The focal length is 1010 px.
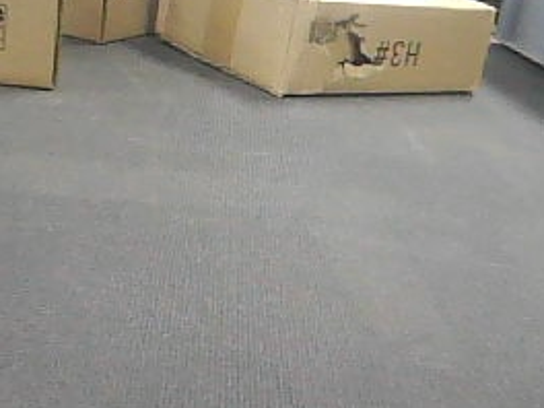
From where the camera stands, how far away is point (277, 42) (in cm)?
90.9

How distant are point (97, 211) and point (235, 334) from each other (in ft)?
0.509

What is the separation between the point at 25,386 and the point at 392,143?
489 millimetres

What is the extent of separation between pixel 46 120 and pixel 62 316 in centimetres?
30.7

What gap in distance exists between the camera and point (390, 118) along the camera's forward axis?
895mm

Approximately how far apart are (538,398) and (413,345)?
0.203 feet

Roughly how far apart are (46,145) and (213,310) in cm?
24.7

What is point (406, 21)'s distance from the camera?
3.156 ft

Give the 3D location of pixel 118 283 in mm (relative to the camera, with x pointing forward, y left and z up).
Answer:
(495, 75, -39)

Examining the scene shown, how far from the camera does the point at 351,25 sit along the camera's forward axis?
928mm

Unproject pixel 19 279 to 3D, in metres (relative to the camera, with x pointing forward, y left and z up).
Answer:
(0.482, 0.121, -0.036)

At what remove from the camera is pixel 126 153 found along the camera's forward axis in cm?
69.3

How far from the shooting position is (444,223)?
26.06 inches

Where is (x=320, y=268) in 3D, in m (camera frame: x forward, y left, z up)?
(0.556, -0.026, -0.035)

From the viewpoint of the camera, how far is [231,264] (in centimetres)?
54.1

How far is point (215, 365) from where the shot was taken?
43.3 cm

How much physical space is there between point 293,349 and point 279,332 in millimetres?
15

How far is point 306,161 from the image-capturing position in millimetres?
739
